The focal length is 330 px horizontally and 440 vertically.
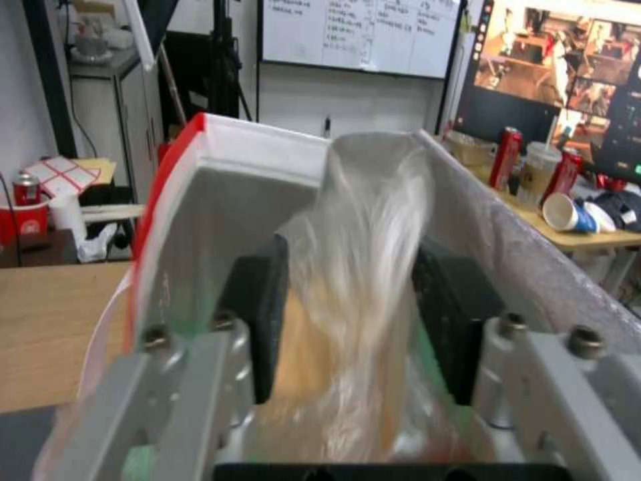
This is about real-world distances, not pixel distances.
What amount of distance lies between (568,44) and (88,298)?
129.6cm

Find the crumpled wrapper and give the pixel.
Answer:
(354, 266)

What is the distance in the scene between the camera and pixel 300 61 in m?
2.194

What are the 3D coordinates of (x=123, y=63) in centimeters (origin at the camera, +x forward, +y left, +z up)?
(147.2, 90.4, 60.4)

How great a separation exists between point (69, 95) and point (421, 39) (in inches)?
85.29

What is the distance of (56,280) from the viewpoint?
0.560 m

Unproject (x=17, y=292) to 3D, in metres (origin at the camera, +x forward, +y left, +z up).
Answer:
(0.530, 0.500, -0.066)

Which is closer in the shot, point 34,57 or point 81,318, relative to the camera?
point 81,318

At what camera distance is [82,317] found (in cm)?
50.8

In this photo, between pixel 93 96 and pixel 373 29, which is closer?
pixel 93 96

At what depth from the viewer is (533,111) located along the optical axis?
1.019 m

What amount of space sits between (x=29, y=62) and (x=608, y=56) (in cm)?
168.2

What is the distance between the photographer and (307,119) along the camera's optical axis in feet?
8.515

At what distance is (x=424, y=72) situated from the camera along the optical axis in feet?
8.169

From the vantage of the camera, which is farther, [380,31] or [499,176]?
[380,31]

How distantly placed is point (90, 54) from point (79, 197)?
0.660 m

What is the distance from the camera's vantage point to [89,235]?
968mm

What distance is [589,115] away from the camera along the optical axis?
0.964 m
